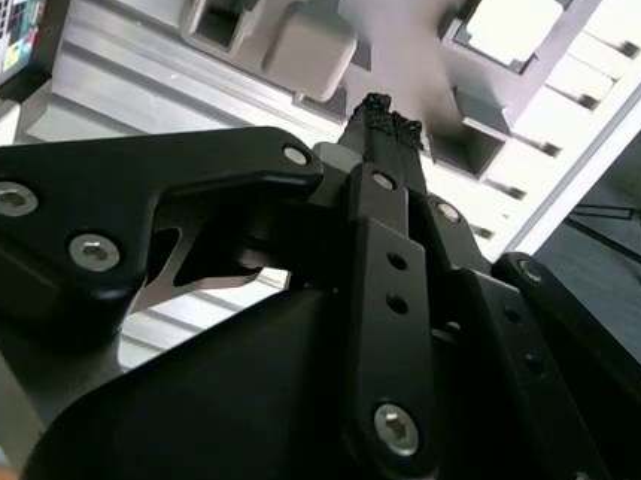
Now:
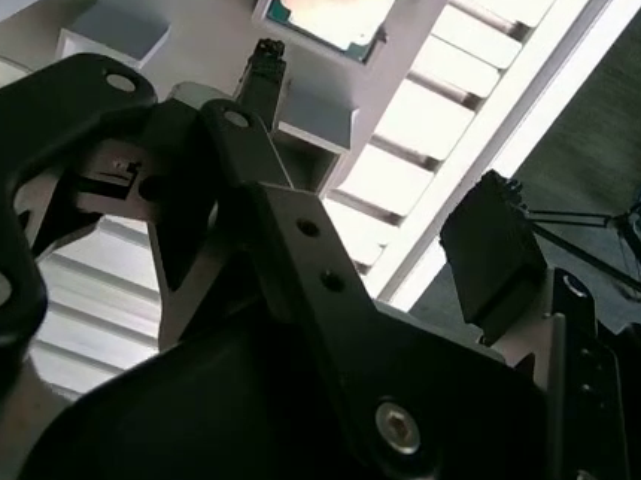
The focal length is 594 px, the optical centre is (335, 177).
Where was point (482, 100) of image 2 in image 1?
[597, 102]
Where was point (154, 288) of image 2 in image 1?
hidden
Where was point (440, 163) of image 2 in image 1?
[559, 150]
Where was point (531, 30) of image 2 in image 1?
[639, 50]
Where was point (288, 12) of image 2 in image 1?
[470, 37]
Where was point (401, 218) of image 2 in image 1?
[523, 194]
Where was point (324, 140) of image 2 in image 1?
[495, 131]
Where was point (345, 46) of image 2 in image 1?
[508, 62]
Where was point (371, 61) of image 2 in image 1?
[526, 73]
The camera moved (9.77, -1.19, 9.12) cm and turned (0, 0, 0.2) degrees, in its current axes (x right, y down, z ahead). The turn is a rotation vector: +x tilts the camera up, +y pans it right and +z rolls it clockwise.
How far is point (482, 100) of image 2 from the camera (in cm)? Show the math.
Same point in image 1: (597, 102)
Lens distortion: small
With the camera's turn undone = (597, 102) rotated by (0, 0, -0.2) degrees = (597, 101)
Shift in x = 597 - 482 = 115 px
Pixels from centre = 597 - 335 = 262 px
Depth = (focal length · move right - pixels from centre · move ahead) / shift = (594 · 9.77 - 262 · 9.12) / 115 = (5803.38 - 2389.44) / 115 = 3413.94 / 115 = 29.7 cm
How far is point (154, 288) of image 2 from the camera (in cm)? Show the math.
Same point in image 1: hidden, so can't triangulate
Depth by eye ≈ 36.4 cm
